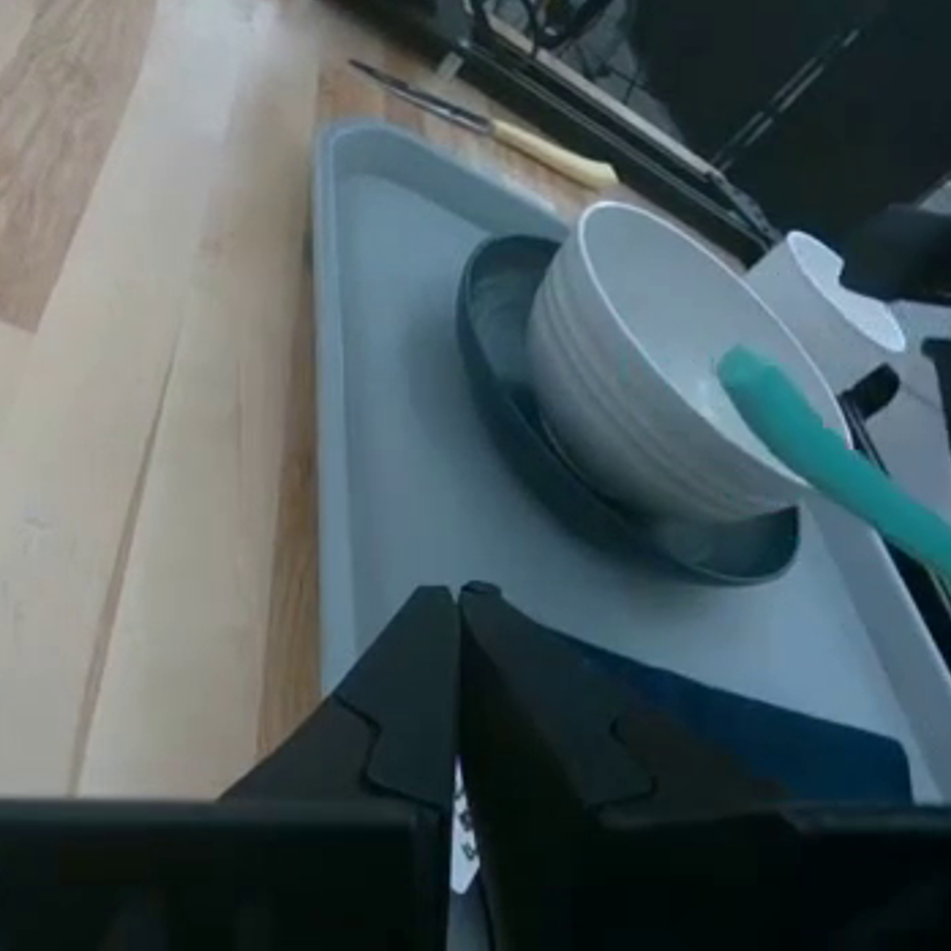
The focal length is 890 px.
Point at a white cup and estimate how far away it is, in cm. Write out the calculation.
Location: (846, 325)
Edges: (779, 246), (876, 367)
Size in pixels = sqrt((876 - 779)**2 + (367 - 246)**2) = 155 px
Physical size ~ 8.1 cm
Depth = focal length * physical size / size in pixels = 890 * 8.1 / 155 = 46.5 cm
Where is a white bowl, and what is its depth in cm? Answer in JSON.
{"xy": [647, 309], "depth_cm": 41.9}
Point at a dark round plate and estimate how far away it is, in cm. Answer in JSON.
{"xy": [737, 554], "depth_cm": 38.3}
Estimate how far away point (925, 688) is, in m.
0.424
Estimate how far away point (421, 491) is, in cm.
32.4
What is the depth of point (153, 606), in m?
0.237
